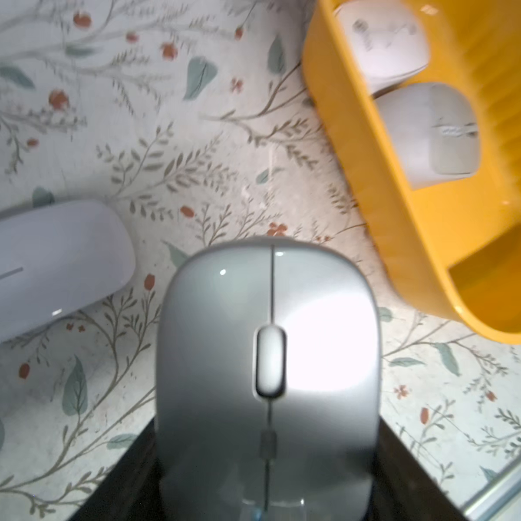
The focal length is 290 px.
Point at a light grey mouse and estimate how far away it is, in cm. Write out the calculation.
Position in the image: (268, 333)
Endpoints: (156, 379), (379, 379)
Size in the image = 379 − 156 = 223 px
True size ≈ 5.1 cm
Depth = focal length × true size ÷ size in the image = 290 × 5.1 ÷ 223 = 6.6 cm
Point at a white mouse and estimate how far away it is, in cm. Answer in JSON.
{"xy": [28, 268], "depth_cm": 15.2}
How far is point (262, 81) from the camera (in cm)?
21.2
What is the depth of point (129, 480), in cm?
6.7
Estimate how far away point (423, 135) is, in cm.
18.7
